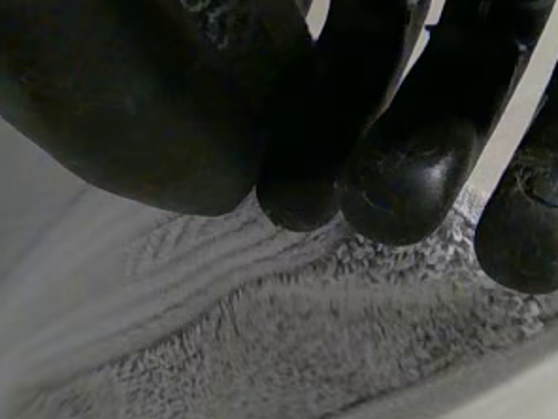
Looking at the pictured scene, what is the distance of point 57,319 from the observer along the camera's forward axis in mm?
537

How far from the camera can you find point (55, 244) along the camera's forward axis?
1.813 feet

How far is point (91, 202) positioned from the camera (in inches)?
22.10

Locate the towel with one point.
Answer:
(268,372)

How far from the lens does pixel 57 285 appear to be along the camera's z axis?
0.544 m

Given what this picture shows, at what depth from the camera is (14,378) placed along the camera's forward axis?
523 mm

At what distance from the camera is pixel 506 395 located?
1.860 ft
